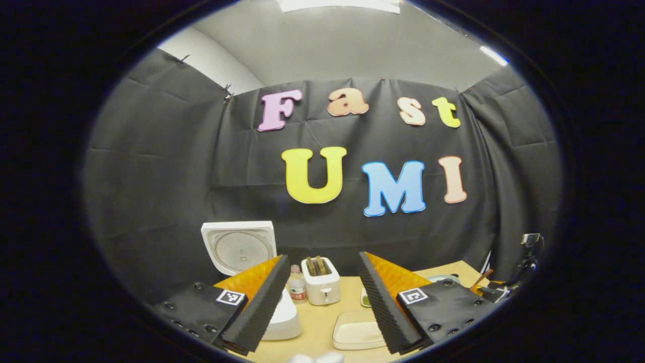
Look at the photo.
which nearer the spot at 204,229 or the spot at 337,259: the spot at 204,229
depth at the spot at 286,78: 221.6 cm
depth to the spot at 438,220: 78.3 cm
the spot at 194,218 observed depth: 75.8 cm
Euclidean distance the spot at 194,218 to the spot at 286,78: 275.9 cm
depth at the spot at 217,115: 98.1 cm
